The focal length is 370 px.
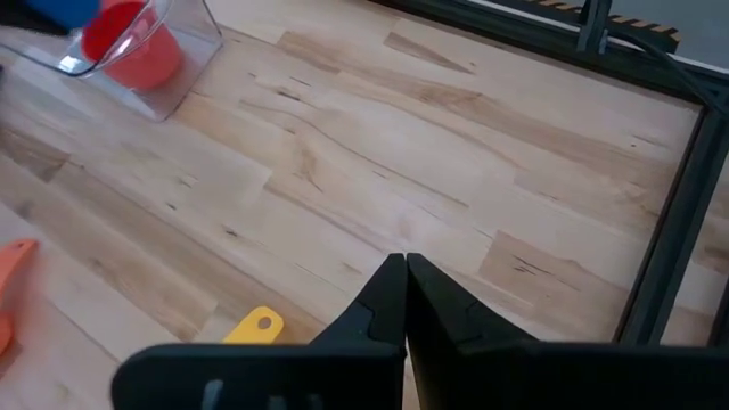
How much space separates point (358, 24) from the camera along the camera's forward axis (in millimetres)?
412

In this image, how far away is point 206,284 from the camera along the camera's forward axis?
1.121ft

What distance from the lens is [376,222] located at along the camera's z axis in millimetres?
334

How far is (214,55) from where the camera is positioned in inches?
17.09

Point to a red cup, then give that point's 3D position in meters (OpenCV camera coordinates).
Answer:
(130,41), at (-0.233, -0.162, 0.359)

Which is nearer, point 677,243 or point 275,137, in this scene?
point 677,243

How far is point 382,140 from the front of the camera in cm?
35.9

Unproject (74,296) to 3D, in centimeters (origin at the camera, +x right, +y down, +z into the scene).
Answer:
(-28.8, 8.8, 36.0)

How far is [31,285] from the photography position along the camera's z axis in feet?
1.221

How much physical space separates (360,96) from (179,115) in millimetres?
207

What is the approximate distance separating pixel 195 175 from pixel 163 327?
15.0cm

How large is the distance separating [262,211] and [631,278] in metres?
0.318

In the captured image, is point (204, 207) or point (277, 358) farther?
point (204, 207)

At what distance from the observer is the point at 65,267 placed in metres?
0.373

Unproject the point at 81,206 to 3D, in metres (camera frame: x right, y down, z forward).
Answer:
(-0.309, 0.000, 0.394)

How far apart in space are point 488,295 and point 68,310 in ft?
1.289

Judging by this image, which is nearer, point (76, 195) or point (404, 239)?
point (404, 239)

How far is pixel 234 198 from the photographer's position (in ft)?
1.202
